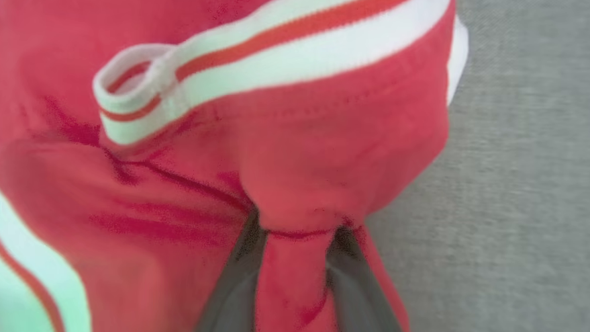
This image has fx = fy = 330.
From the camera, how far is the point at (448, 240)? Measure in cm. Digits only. 12.3
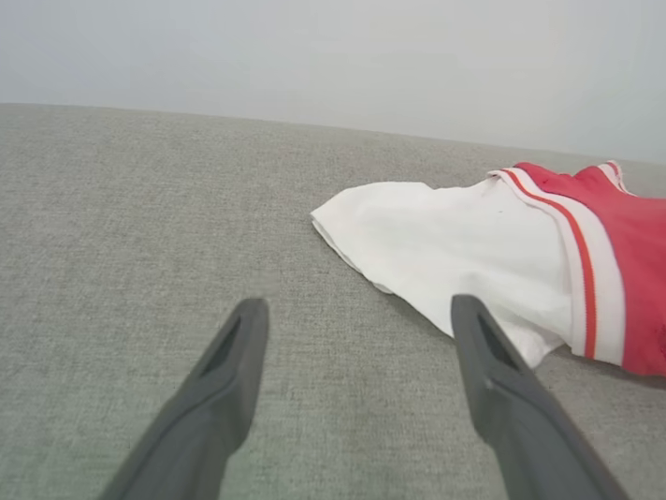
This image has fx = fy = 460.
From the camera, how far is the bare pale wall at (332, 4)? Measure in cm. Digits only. 43.9
